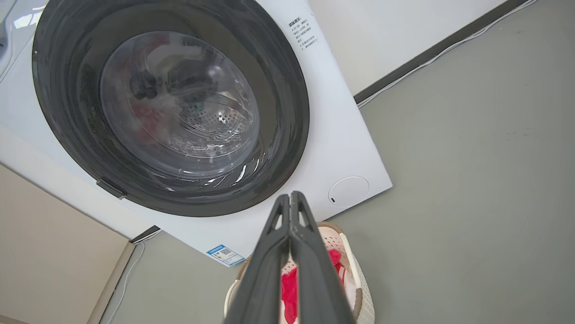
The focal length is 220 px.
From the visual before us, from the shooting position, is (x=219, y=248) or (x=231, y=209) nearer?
(x=231, y=209)

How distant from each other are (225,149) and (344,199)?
362 mm

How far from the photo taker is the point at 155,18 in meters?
0.349

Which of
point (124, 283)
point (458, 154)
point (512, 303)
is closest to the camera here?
point (512, 303)

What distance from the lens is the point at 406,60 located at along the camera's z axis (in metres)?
1.074

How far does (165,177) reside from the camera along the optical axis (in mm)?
537

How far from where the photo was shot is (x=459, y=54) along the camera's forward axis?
915 millimetres

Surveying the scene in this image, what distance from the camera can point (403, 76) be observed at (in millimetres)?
1057

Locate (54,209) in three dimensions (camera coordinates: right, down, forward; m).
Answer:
(-1.438, 0.184, 1.302)

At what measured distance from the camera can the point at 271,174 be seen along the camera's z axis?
0.534 meters

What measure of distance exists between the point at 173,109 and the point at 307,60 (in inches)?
12.01

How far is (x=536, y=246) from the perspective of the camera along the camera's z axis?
38.4 cm

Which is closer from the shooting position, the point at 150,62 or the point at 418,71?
the point at 150,62

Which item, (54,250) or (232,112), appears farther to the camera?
(54,250)

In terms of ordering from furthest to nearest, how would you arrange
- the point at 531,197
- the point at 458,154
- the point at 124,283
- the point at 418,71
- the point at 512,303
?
the point at 124,283
the point at 418,71
the point at 458,154
the point at 531,197
the point at 512,303

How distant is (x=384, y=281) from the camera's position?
50.2cm

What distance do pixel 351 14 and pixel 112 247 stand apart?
197.2 centimetres

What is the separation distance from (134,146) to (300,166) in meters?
0.388

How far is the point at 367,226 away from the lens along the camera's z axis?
0.625 metres

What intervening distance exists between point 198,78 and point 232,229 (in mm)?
421

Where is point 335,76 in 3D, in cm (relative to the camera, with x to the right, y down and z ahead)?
(9.3, -20.3, 43.7)

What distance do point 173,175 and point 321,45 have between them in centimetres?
43.8

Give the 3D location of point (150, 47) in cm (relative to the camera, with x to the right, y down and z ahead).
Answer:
(-24.6, -23.7, 38.7)
